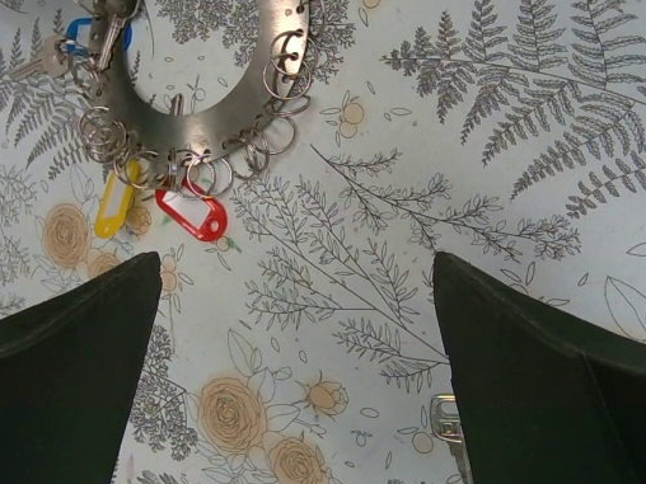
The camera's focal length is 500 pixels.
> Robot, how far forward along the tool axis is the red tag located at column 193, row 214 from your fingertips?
8cm.
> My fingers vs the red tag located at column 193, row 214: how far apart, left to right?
Left 5cm.
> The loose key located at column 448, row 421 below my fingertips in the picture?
Yes.
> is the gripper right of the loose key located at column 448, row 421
No.
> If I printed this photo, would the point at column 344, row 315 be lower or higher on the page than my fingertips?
Lower.
